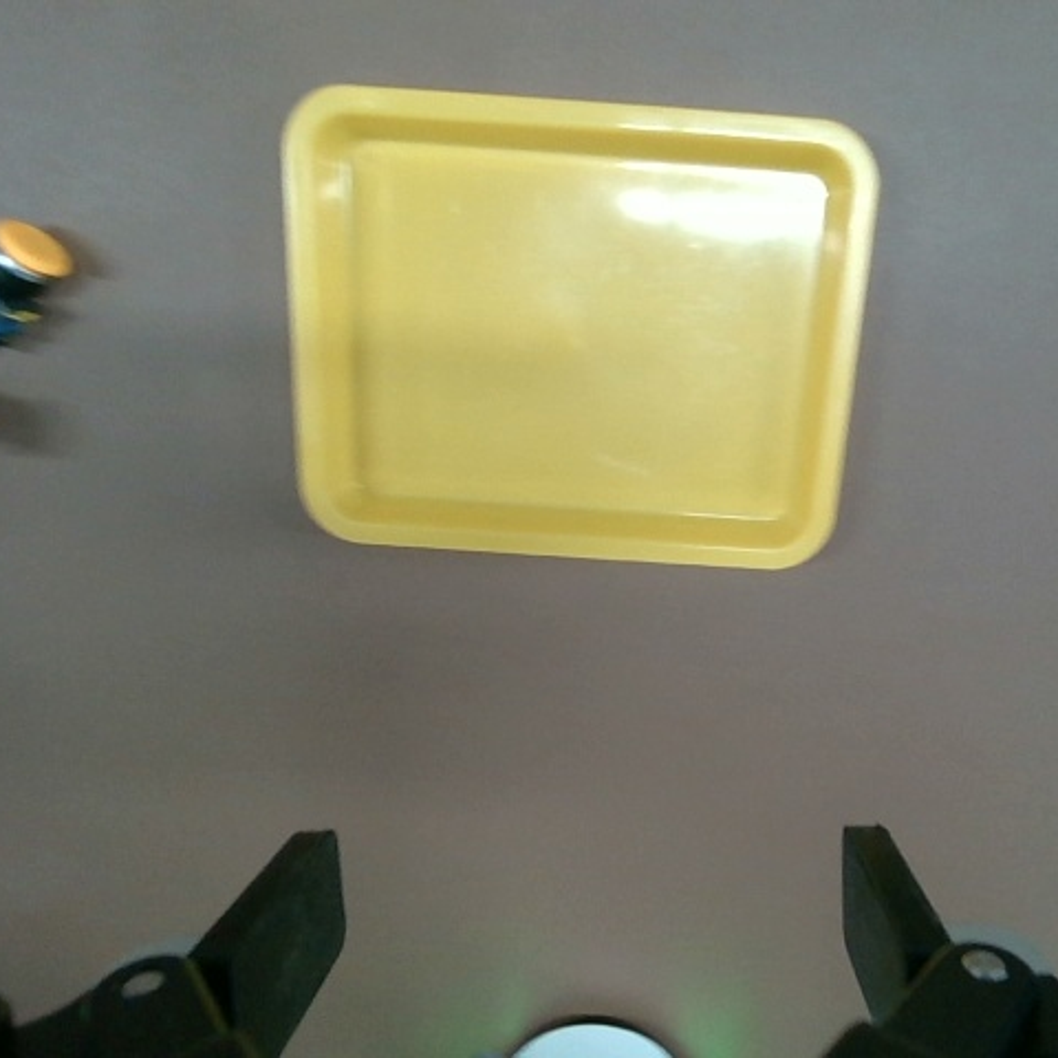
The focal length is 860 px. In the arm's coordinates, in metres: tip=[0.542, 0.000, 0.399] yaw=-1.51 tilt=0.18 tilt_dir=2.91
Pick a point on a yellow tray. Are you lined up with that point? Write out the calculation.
Yellow tray: pixel (578, 314)
Going straight down, the gripper lands at: (658, 446)
Error right in the picture: about -0.048 m
Error up in the picture: about 0.083 m
Picture right, in the arm's axes = (cos(yaw), sin(yaw)) = (cos(-1.51), sin(-1.51)) = (0.061, -0.998)
Picture up, in the arm's axes = (-sin(yaw), cos(yaw)) = (0.998, 0.061)
Move = error right * picture right + error up * picture up = -0.048 * (0.061, -0.998) + 0.083 * (0.998, 0.061) = (0.080, 0.053) m
Goal = tip + move = (0.542, 0.000) + (0.080, 0.053) = (0.622, 0.053) m
Distance to move = sqrt(0.080^2 + 0.053^2) = 0.096 m
Lined up (within 0.02 m)? 0.096 >= 0.02, so no
